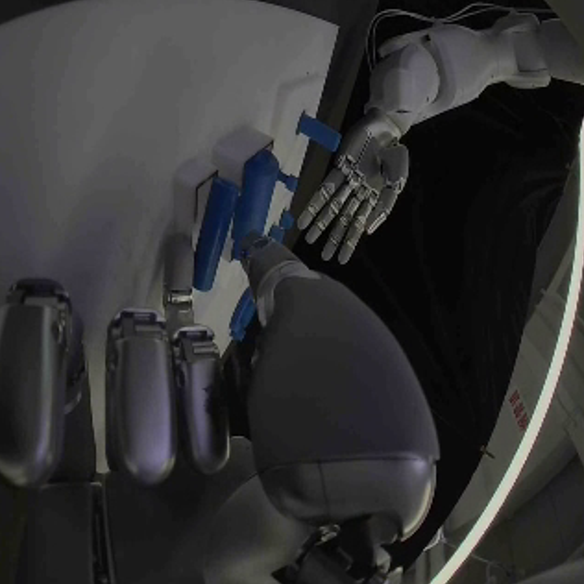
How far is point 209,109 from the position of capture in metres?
0.108

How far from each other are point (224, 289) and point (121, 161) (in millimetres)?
187

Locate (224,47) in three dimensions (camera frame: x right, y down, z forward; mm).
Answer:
(-27, -97, 97)

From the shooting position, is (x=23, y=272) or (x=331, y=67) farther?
(x=331, y=67)

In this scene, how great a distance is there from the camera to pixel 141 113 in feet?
0.232

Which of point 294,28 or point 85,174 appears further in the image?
point 294,28

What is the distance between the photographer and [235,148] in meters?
0.129

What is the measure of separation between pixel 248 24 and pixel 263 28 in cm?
1.8

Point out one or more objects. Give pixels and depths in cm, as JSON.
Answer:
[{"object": "board", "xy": [13, 185], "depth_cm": 3.6}]

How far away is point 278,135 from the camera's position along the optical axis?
0.198 meters

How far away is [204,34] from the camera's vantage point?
0.081m

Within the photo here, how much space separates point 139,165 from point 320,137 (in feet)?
0.623

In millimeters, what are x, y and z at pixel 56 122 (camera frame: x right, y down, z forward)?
(-63, -40, 42)

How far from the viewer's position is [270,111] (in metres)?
0.175

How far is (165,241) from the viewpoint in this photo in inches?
4.72

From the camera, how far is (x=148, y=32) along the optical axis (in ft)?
0.189

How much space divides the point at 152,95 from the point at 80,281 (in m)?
0.065

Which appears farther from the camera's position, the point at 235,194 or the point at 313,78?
the point at 313,78
